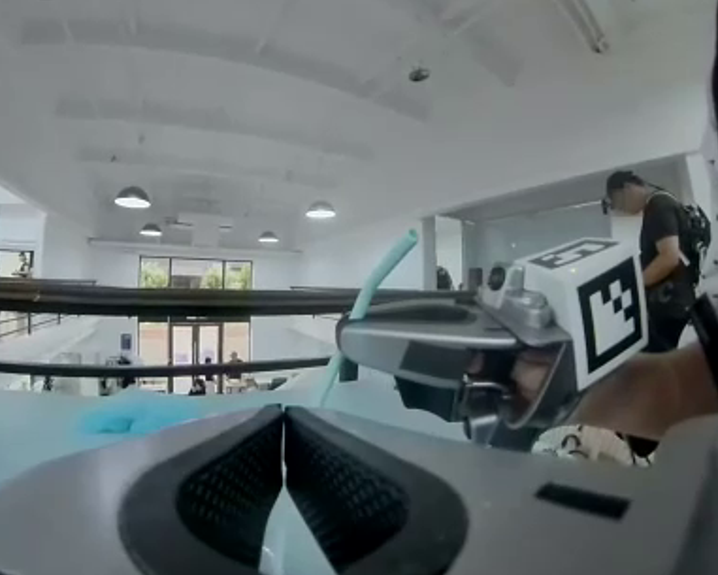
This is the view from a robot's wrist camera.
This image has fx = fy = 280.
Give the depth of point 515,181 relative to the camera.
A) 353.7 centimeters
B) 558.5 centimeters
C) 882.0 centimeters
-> A
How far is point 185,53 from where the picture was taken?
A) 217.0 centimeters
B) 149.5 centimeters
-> A
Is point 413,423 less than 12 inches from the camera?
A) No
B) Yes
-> A
